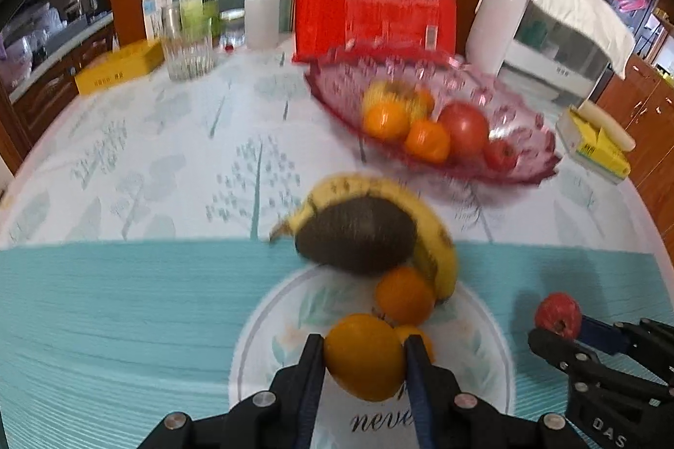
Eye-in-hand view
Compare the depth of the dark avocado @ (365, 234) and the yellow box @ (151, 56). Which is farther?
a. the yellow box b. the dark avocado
a

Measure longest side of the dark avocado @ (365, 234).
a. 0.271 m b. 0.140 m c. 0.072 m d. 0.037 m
c

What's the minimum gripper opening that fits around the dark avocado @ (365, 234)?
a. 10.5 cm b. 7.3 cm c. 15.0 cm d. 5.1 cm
d

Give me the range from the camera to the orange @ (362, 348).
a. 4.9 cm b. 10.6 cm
b

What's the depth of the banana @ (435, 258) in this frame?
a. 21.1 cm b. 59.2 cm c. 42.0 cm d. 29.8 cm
a

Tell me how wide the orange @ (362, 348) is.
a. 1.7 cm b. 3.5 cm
b

